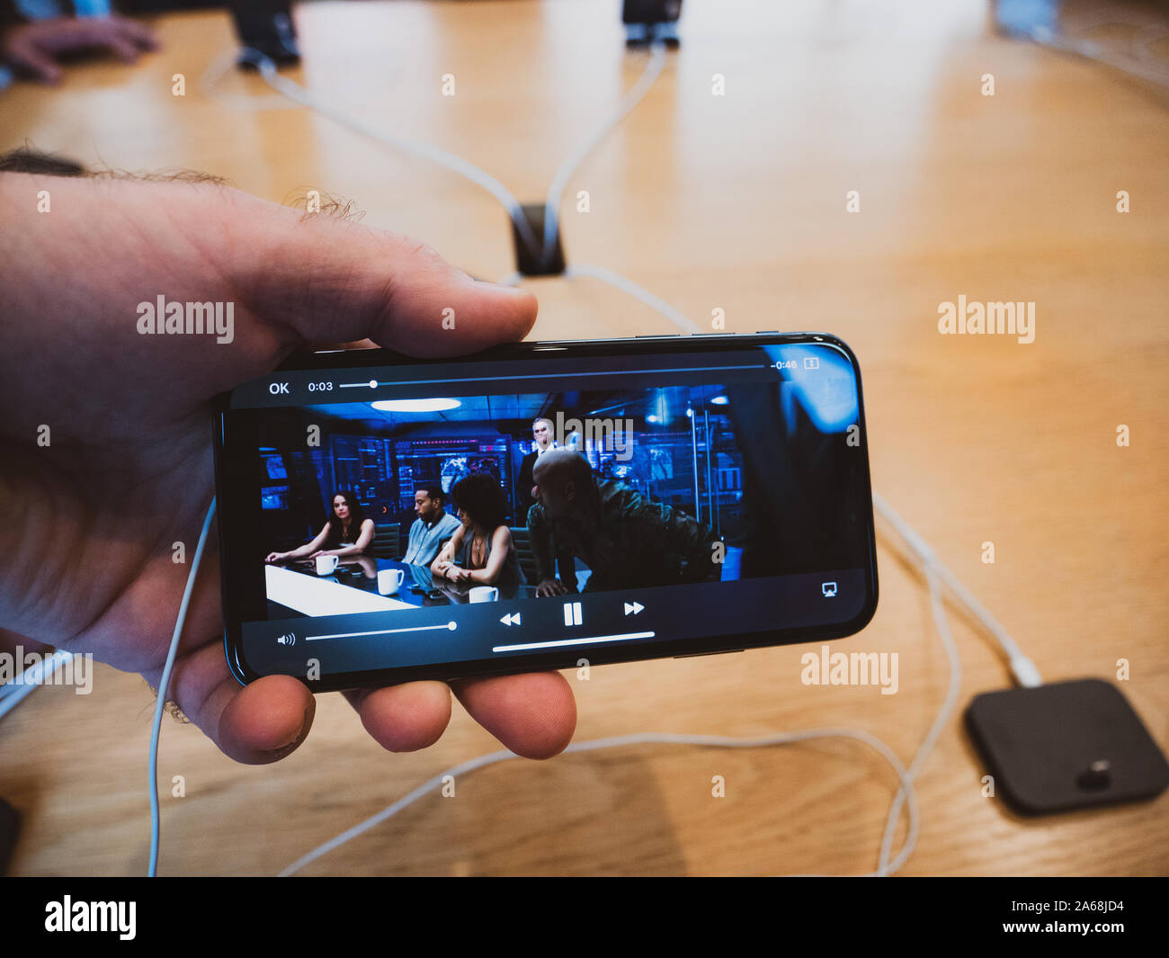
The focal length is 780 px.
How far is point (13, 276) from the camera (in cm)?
16.1
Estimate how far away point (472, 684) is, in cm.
17.5
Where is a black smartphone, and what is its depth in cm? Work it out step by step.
Pixel: (541, 506)
Edges: (218, 534), (869, 483)
Size in the image = sqrt((869 - 218)^2 + (534 - 483)^2) = 653 px
Physical size ≈ 14.2 cm
Distance = focal length * physical size / size in the image = 780 * 14.2 / 653 = 17.0 cm
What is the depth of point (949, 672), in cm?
18.5
